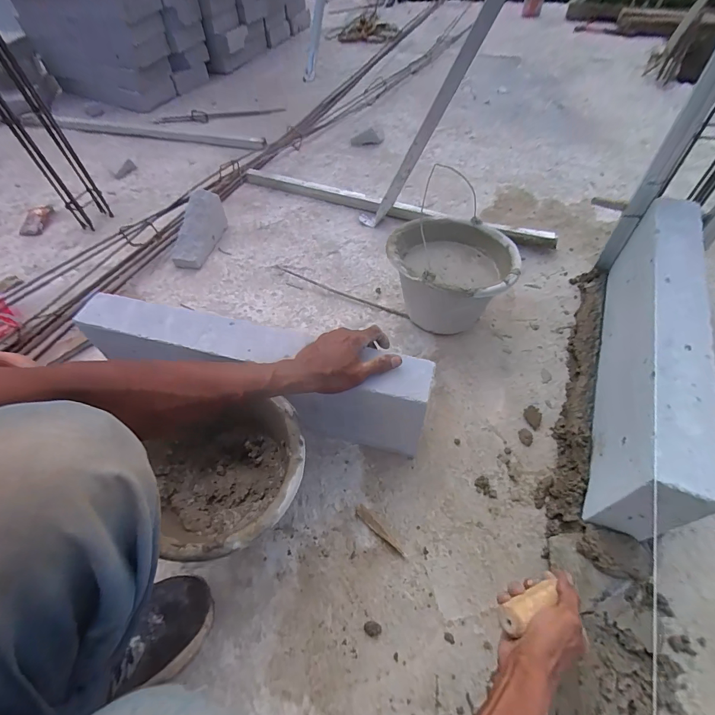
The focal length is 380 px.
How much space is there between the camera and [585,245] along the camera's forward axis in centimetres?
95.2

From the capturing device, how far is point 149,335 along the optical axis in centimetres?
59.8

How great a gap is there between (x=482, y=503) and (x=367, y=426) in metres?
0.226

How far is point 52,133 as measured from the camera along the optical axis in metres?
1.032

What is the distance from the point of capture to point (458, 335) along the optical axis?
0.816m

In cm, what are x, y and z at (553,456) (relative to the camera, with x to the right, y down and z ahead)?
(33.9, 17.2, 66.1)

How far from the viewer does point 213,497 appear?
0.587 m

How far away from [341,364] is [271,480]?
0.748 ft

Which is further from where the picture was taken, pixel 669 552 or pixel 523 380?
pixel 523 380

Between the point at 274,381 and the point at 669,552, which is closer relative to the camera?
the point at 274,381

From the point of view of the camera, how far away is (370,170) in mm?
1200

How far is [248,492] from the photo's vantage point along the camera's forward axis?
579mm

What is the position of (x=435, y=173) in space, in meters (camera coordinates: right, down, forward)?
(0.212, -0.502, 1.030)

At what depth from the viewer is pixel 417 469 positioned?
66.3 cm

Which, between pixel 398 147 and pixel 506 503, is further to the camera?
pixel 398 147

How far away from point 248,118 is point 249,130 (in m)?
0.043

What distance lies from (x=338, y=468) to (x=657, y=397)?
47.7 centimetres

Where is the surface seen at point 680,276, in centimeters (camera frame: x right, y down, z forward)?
(50.9, -12.8, 60.0)

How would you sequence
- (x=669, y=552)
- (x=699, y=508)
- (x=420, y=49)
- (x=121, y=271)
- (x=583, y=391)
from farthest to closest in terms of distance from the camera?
(x=420, y=49), (x=121, y=271), (x=583, y=391), (x=669, y=552), (x=699, y=508)

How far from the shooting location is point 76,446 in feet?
0.804

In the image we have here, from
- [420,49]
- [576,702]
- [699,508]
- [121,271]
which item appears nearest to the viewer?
[699,508]

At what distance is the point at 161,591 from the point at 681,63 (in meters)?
2.098

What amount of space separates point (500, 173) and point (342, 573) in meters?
1.165
